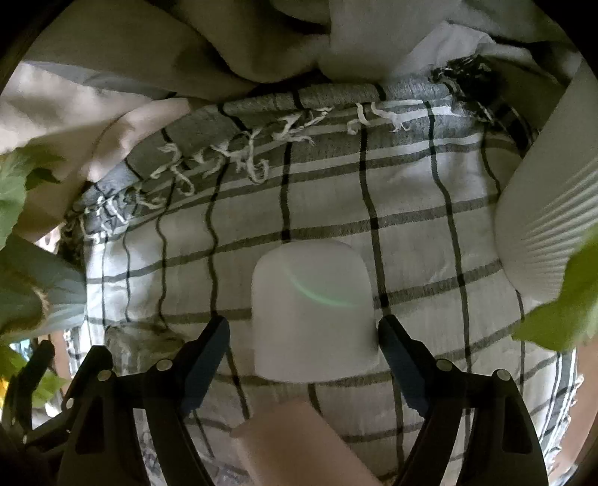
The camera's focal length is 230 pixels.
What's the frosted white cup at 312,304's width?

6.2 cm

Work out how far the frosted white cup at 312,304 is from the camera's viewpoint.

10.5 cm

